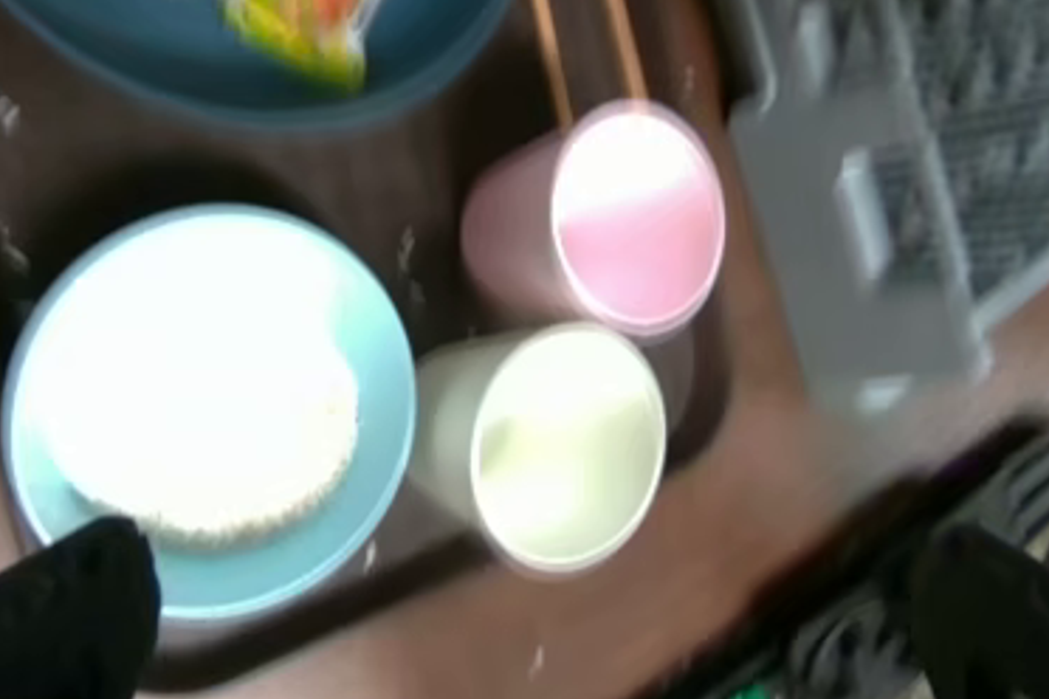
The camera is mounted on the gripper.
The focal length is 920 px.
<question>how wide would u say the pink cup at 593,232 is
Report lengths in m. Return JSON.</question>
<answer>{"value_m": 0.094}</answer>
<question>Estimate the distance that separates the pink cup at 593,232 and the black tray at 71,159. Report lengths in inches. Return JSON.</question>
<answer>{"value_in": 7.4}</answer>
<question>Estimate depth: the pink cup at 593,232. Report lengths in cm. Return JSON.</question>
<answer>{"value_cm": 36.5}</answer>
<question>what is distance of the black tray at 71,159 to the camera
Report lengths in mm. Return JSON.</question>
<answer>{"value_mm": 294}</answer>
